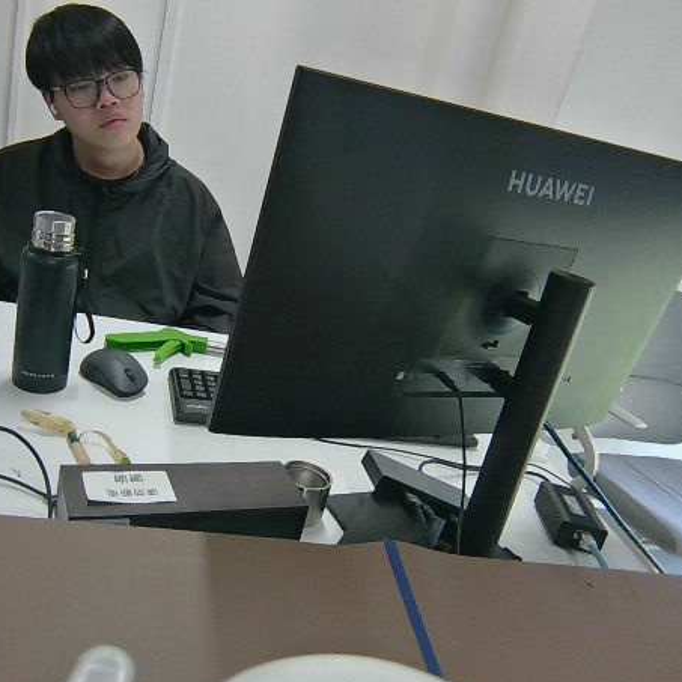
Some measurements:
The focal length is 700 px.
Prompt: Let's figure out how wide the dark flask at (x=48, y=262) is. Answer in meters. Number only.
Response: 0.07

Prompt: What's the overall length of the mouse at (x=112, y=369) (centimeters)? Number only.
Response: 9

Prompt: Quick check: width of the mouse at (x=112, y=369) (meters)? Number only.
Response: 0.06

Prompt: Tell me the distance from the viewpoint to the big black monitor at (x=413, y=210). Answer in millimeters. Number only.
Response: 578

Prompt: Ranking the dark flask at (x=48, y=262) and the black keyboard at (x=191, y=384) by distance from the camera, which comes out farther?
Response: black keyboard

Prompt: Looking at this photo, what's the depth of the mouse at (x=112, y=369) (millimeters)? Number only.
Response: 945

